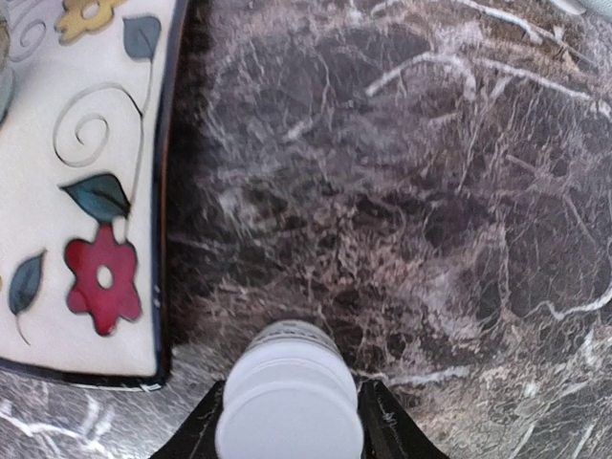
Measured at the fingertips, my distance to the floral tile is 5.1 in.
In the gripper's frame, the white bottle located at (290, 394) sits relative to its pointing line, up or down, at 1.4 in up.
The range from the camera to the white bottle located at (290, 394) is 2.2 in.
